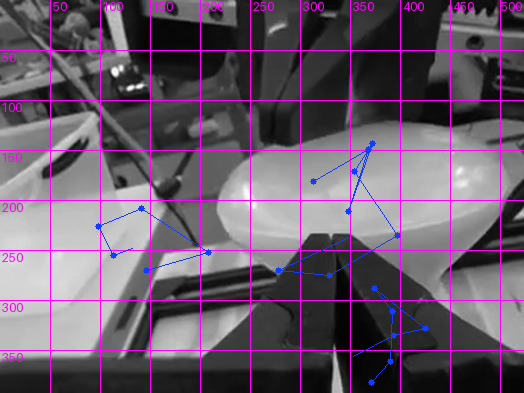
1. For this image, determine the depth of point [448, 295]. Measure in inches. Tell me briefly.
The range from the camera to point [448, 295] is 27.4 inches.
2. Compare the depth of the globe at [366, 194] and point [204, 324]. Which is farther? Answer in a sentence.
Depth comparison of the globe at [366, 194] and point [204, 324]: the farther is point [204, 324].
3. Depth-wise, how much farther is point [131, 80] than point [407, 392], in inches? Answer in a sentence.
The depth offset of point [131, 80] relative to point [407, 392] is 110.8 inches.
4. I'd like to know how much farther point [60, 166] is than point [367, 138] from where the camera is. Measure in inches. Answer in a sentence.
The depth of point [60, 166] exceeds that of point [367, 138] by 27.8 inches.
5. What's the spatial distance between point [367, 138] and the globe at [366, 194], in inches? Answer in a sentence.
In the real scene, point [367, 138] and the globe at [366, 194] are separated by 1.0 inches, point to point.
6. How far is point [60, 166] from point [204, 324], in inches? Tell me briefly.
The 3D distance between point [60, 166] and point [204, 324] comes to 14.2 inches.
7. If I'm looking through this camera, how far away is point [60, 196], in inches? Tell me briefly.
Point [60, 196] has a depth from the camera of 34.5 inches.
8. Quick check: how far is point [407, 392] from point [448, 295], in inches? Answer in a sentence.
Measured point to point, point [407, 392] and point [448, 295] are 27.2 inches apart.
